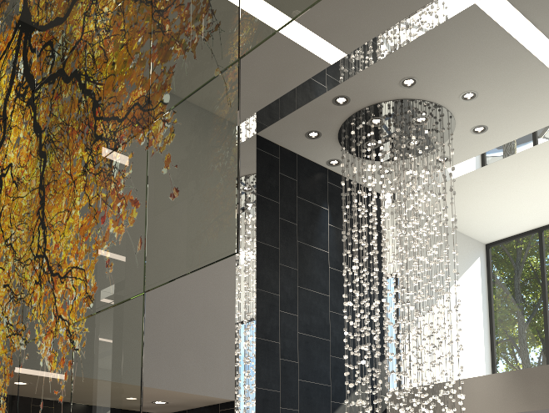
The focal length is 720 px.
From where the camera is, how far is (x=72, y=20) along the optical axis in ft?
10.4

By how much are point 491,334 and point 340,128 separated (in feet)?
15.1

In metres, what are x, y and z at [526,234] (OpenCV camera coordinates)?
(3.83, 0.44, 11.45)

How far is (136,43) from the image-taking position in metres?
2.70

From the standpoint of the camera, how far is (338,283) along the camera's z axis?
9.07m

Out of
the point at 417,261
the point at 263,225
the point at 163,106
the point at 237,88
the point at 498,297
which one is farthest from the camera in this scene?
the point at 498,297

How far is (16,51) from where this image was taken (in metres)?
3.60

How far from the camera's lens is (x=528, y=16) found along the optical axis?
7144 mm

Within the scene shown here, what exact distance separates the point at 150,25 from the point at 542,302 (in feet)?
31.2

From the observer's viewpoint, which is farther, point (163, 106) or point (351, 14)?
point (351, 14)

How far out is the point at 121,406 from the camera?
85.9 inches

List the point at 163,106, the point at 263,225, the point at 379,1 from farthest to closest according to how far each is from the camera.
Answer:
the point at 263,225
the point at 379,1
the point at 163,106

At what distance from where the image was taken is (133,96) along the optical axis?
8.59 ft

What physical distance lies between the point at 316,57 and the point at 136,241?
5488mm

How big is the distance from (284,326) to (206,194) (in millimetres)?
6183

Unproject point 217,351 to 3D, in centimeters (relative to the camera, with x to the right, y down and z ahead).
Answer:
(-59, 146, 735)

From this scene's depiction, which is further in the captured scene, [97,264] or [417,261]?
[417,261]

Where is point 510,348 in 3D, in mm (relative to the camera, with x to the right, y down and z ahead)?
(3607, 2114, 10981)

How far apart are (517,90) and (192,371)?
4425 mm

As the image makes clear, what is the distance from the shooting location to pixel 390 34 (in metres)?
7.32

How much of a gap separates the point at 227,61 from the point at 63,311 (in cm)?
107

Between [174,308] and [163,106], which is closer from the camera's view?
[163,106]

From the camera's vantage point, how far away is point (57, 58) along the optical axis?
3.20 meters
